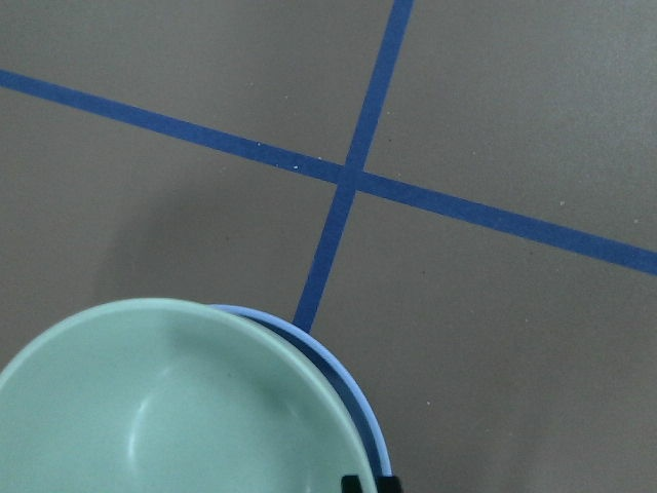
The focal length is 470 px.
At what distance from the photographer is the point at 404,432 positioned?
0.718ft

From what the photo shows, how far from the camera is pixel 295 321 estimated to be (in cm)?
23.2

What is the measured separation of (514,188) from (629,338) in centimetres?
8.2

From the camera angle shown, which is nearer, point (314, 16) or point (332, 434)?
point (332, 434)

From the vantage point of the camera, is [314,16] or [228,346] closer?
[228,346]

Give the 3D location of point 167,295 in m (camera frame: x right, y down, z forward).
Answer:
(-0.083, 0.026, 0.245)

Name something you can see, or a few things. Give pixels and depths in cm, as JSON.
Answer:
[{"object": "green bowl", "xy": [155, 412], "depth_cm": 19.7}]

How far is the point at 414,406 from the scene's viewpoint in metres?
0.22

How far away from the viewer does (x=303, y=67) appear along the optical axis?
243 millimetres

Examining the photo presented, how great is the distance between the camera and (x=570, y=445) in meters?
0.21

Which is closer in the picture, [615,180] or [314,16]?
[615,180]

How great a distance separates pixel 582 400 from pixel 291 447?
0.13 metres

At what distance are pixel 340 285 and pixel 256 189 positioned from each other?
0.07 m

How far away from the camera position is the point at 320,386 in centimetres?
18.0

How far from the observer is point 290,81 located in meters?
0.24

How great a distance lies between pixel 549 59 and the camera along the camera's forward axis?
22.3 cm

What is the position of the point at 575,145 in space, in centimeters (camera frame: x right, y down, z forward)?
(11.4, -4.6, 21.8)

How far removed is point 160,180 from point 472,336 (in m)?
0.18
